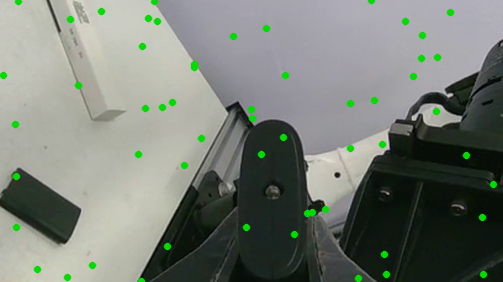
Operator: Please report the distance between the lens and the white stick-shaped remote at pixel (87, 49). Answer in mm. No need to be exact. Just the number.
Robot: 493
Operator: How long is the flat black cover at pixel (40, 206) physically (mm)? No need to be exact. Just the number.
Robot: 61
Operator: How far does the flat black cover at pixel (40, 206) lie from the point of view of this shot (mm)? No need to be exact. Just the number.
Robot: 387
